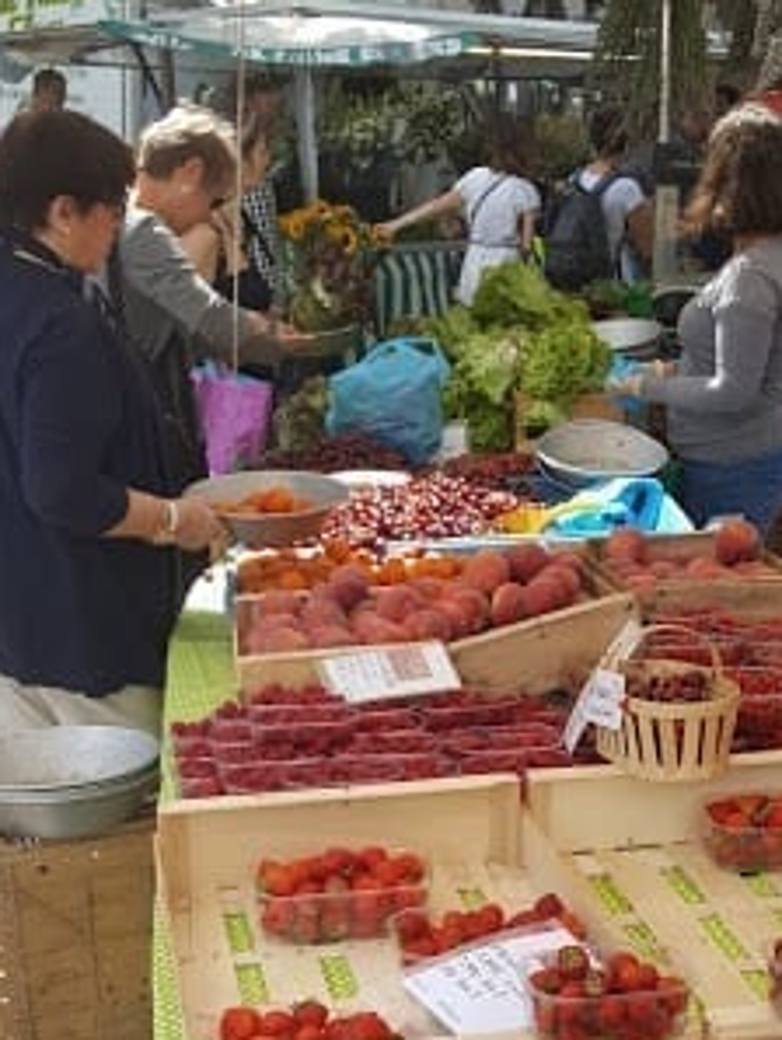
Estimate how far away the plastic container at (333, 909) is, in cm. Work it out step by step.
Opposite edges: (260, 916), (425, 904)
Physical size ≈ 25.2 cm
Size in pixels = √((425 - 260)² + (916 - 904)²) = 165 px
Focal length ≈ 1870 px
Distance from the camera = focal length · physical size / size in pixels = 1870 · 25.2 / 165 = 285.6 cm
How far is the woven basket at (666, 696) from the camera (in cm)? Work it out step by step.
Opposite edges: (650, 630), (651, 778)
Physical size ≈ 24.0 cm
Size in pixels = √((651 - 650)² + (778 - 630)²) = 148 px
Distance from the camera = focal length · physical size / size in pixels = 1870 · 24.0 / 148 = 303.2 cm
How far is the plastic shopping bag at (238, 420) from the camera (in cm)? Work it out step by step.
Opposite edges: (215, 365), (215, 478)
Physical size ≈ 39.1 cm
Size in pixels = 478 - 365 = 113 px
Distance from the camera = focal length · physical size / size in pixels = 1870 · 39.1 / 113 = 647.1 cm
